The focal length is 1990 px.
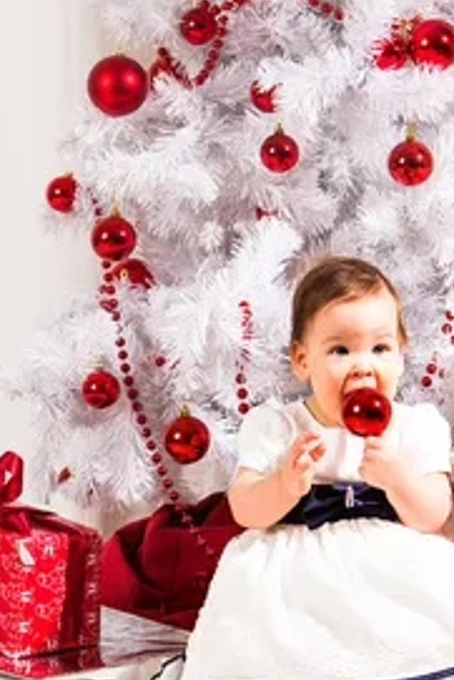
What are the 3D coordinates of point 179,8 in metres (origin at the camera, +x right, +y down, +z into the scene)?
(-0.06, -0.44, 2.64)

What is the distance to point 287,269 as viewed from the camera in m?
2.64

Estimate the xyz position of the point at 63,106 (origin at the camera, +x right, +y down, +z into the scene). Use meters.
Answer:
(-0.28, -0.40, 3.38)

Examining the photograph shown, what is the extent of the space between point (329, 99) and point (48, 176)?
971 mm

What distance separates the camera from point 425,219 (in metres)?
2.56

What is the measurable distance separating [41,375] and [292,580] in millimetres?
688

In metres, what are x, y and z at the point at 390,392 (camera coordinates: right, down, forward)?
(0.18, 0.06, 2.22)

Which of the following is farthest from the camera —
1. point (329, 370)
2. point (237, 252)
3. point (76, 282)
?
point (76, 282)

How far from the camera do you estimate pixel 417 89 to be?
2.50 metres

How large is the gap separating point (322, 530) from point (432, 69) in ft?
2.19

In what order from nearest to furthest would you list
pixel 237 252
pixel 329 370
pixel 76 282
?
pixel 329 370 → pixel 237 252 → pixel 76 282

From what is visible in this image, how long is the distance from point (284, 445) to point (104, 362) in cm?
50

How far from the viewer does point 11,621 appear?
2.28 metres

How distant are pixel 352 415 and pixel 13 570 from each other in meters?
0.45

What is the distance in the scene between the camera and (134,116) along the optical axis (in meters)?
2.67

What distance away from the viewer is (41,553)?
2.26 meters

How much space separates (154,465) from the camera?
8.76 ft

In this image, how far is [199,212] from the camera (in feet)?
8.73

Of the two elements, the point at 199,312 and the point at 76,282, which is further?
the point at 76,282

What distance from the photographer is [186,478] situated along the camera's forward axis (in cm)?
274

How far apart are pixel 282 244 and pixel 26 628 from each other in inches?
23.3

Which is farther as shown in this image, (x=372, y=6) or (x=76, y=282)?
(x=76, y=282)

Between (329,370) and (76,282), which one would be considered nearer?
(329,370)
